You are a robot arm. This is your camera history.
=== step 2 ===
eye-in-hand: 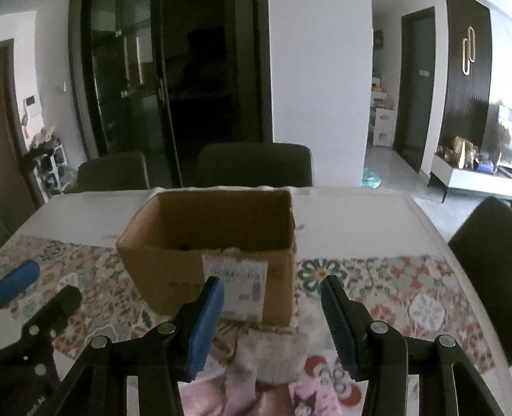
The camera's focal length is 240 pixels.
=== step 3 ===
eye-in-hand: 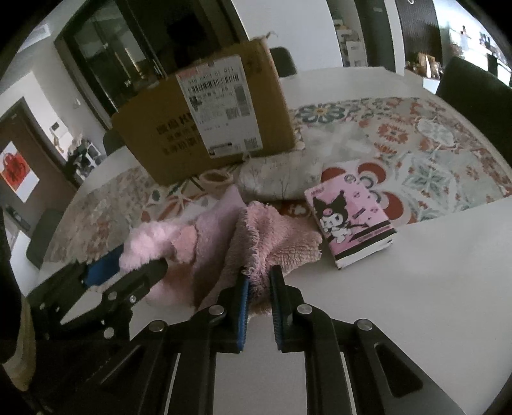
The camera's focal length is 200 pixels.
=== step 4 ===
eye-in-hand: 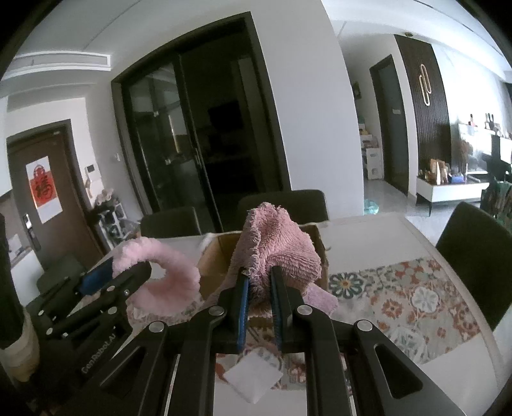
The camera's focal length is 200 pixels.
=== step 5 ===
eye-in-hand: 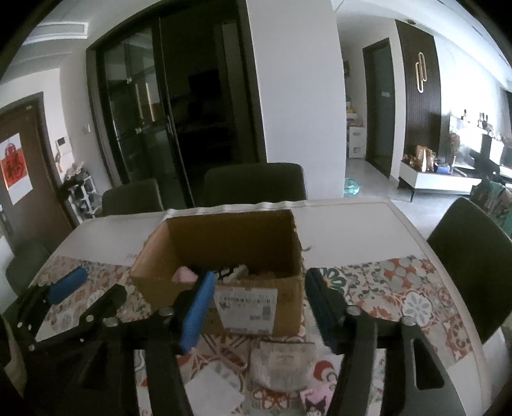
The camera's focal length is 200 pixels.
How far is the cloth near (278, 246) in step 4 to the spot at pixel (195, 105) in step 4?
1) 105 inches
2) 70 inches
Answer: 2)
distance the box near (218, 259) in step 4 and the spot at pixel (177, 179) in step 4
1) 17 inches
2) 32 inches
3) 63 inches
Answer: 3)
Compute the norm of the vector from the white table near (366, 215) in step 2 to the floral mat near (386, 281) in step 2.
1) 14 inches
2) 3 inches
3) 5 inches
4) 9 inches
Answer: 4)
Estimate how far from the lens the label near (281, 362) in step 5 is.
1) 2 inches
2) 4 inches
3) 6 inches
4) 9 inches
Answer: 4)
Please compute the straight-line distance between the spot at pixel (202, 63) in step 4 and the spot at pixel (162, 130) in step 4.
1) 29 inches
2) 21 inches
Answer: 1)
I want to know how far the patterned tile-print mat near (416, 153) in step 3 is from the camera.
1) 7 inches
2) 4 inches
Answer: 1)
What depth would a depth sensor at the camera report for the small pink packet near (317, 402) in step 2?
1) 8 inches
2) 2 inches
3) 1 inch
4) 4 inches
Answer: 1)
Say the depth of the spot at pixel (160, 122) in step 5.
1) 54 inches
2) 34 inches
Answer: 1)
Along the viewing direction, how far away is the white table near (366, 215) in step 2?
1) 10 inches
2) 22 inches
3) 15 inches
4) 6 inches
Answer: 2)
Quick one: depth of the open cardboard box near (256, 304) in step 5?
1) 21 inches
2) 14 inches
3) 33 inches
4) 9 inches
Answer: 4)
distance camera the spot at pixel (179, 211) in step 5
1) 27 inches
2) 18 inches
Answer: 1)
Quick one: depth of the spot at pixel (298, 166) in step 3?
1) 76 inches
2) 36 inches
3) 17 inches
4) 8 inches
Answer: 4)
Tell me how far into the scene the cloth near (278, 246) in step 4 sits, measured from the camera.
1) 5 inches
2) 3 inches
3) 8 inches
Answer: 1)
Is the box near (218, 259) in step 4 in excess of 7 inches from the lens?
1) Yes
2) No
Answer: 1)
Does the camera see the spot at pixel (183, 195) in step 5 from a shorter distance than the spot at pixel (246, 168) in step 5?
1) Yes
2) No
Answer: 2)
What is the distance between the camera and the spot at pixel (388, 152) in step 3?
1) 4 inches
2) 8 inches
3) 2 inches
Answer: 2)
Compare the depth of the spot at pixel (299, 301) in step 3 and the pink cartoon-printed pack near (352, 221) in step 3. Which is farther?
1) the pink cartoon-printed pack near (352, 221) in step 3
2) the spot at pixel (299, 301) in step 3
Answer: 1)
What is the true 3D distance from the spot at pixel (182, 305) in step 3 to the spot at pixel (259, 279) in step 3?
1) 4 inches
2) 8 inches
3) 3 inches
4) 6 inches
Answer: 1)
